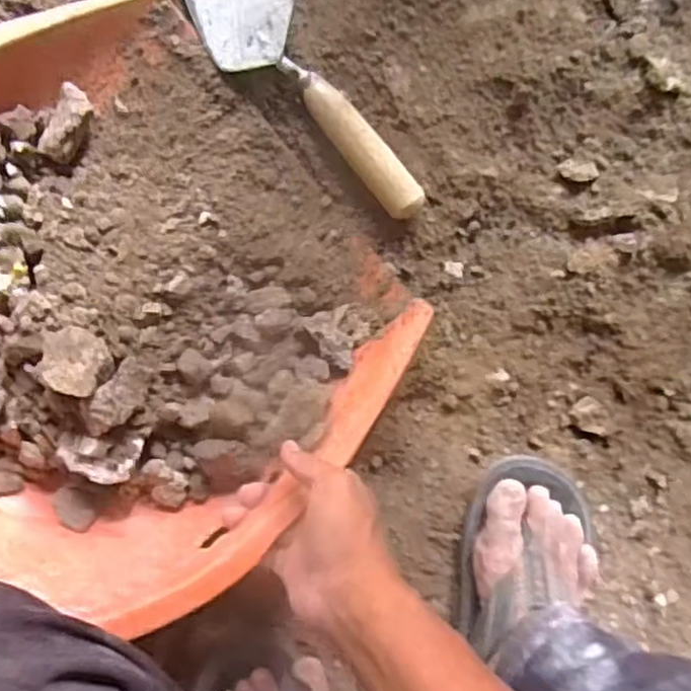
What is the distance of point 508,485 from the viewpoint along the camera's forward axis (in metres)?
0.59

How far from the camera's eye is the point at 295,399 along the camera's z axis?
1.732ft

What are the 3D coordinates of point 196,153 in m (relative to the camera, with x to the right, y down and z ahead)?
(-0.121, -0.156, 0.571)

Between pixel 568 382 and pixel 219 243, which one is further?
pixel 568 382

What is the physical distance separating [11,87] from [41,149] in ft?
0.16

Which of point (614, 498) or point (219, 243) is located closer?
point (219, 243)

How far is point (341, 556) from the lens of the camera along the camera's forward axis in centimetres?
43.1

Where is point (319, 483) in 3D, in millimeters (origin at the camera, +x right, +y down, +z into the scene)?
(-17, 87, 457)

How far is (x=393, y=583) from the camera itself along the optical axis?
0.42 metres

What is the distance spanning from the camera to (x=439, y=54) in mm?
571

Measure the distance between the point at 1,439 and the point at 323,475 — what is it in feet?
0.88

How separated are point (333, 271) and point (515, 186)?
167mm

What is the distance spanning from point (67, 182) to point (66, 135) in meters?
0.04

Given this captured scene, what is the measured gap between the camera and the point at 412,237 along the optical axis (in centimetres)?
60.6

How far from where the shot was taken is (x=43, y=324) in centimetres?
51.8

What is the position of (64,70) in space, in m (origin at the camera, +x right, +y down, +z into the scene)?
(-0.221, -0.216, 0.542)

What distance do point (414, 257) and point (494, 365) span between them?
113mm

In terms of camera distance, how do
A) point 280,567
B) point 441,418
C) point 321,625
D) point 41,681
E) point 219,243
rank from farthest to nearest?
point 441,418, point 219,243, point 280,567, point 321,625, point 41,681

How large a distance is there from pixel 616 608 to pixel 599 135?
0.40 m

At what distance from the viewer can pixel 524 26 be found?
56.6 centimetres

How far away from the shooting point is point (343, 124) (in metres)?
0.56

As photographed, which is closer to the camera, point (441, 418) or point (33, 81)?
point (33, 81)

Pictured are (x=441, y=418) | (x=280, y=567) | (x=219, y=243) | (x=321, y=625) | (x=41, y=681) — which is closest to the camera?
(x=41, y=681)
